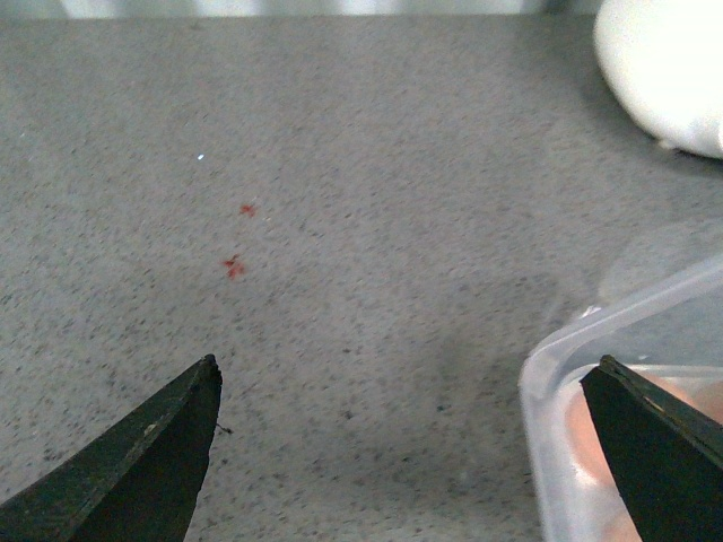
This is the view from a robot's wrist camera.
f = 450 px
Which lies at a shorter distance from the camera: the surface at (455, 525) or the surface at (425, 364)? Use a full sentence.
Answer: Between the surface at (455, 525) and the surface at (425, 364), the one that comes first in depth is the surface at (455, 525).
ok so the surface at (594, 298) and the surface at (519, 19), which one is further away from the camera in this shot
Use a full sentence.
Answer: Between the surface at (594, 298) and the surface at (519, 19), the more distant from the lens is the surface at (519, 19).
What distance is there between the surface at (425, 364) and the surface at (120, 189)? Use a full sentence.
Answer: From the surface at (425, 364) to the surface at (120, 189) it is 9.3 inches.
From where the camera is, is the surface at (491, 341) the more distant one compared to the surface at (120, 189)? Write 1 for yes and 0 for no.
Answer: 0
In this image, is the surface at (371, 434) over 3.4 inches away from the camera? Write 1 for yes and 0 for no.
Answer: 1
